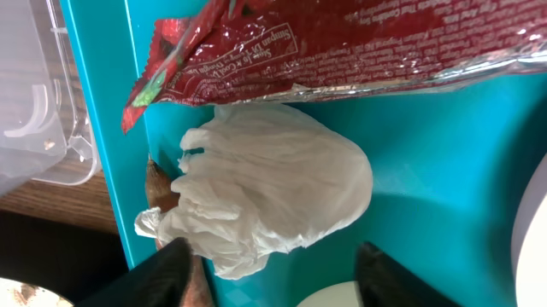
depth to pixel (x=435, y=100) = 95 millimetres
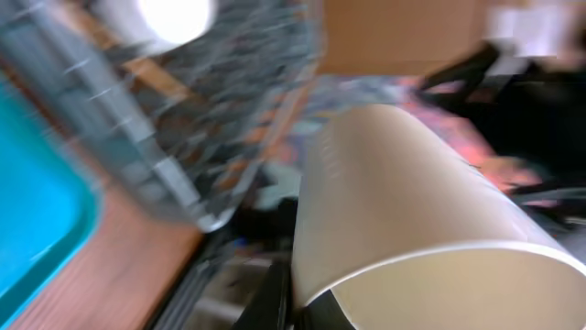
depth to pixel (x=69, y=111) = 256 millimetres
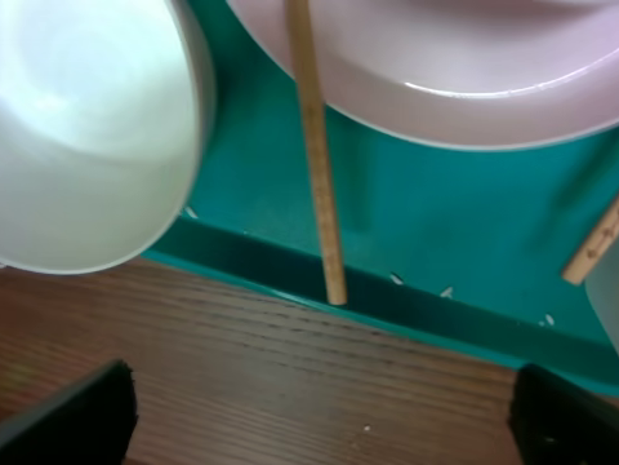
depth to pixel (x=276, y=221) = 180 millimetres
